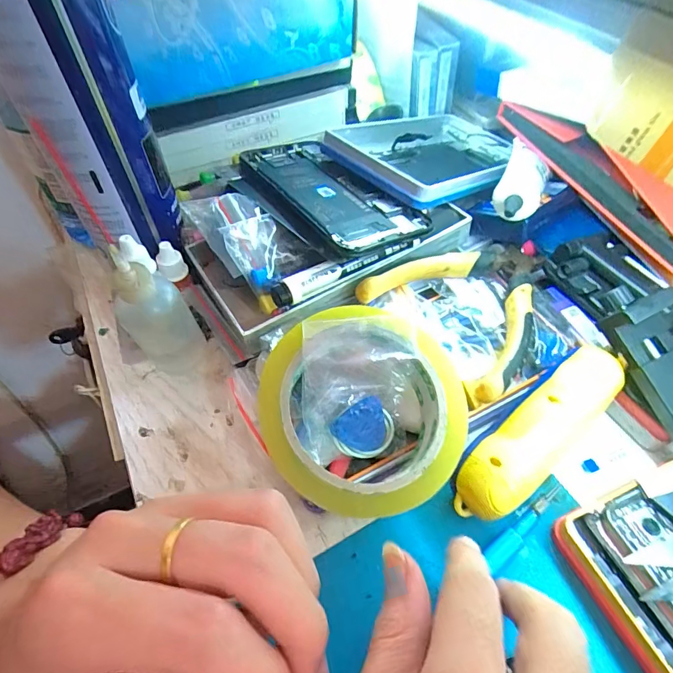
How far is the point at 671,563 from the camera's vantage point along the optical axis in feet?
0.65

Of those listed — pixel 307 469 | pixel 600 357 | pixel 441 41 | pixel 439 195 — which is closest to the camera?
pixel 307 469

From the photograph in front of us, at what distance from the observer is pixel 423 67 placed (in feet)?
1.24

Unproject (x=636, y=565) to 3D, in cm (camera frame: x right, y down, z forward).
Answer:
(13.9, 10.7, 20.1)

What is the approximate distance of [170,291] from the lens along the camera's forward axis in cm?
23.4

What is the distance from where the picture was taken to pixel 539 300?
0.975ft

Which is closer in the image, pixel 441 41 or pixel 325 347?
pixel 325 347

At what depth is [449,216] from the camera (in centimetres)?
29.9

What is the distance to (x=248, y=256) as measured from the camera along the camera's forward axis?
26.1 centimetres

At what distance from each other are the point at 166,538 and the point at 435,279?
8.73 inches

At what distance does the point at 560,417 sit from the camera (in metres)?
0.22

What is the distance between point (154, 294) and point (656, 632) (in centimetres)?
28.4

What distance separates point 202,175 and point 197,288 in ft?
0.40

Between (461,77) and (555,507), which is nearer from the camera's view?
(555,507)

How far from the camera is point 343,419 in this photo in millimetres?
221

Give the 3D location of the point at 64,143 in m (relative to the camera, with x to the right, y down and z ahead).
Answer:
(-0.135, -0.096, 0.214)

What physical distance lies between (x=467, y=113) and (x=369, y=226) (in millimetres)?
253

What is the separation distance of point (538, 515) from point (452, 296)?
0.14m

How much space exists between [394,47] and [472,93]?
3.36 inches

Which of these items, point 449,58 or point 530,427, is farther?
point 449,58

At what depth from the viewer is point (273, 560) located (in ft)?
0.44

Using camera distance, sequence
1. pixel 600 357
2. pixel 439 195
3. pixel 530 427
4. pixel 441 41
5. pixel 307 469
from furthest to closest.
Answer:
pixel 441 41 → pixel 439 195 → pixel 600 357 → pixel 530 427 → pixel 307 469

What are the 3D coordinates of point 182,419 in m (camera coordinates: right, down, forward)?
(-0.094, 0.051, 0.263)
